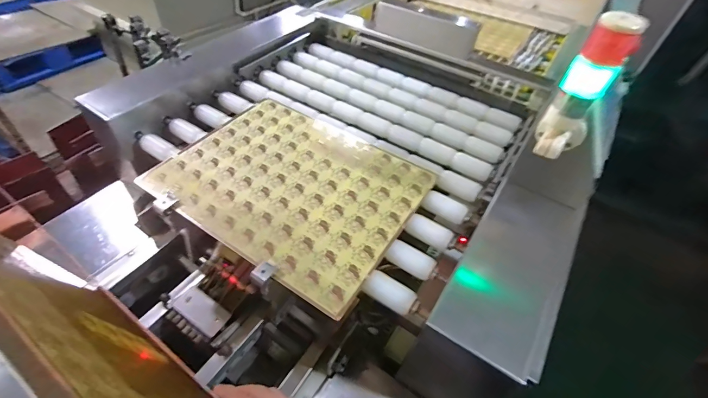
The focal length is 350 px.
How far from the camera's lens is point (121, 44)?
1.106m

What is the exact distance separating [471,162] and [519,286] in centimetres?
35.5

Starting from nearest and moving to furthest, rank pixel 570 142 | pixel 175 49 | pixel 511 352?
pixel 511 352 → pixel 570 142 → pixel 175 49

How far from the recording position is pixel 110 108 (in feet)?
2.593

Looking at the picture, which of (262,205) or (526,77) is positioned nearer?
(262,205)

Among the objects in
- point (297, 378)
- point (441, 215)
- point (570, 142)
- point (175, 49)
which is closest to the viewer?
point (570, 142)

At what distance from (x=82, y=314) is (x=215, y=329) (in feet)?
0.829

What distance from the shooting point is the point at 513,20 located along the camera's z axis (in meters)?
1.454

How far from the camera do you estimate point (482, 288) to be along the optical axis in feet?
1.802

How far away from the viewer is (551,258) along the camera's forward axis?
0.590 meters

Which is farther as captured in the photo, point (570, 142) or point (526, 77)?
point (526, 77)

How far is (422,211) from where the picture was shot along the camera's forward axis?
0.843 metres

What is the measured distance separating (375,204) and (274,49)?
2.240ft

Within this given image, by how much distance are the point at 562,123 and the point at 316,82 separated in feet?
2.474

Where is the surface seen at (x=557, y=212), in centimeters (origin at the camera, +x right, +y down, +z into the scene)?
(37.4, 2.5, 66.1)

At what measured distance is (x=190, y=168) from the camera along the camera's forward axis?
0.741 meters

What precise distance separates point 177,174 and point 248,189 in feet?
0.530

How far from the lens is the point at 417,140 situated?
2.892ft

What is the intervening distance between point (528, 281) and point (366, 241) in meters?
0.271

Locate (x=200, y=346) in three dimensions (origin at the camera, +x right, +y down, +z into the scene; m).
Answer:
(-0.310, 0.297, 0.682)

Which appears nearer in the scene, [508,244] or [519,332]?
[519,332]

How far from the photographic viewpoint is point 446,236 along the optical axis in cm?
68.1

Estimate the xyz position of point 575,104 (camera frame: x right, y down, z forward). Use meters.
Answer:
(0.314, -0.134, 0.513)
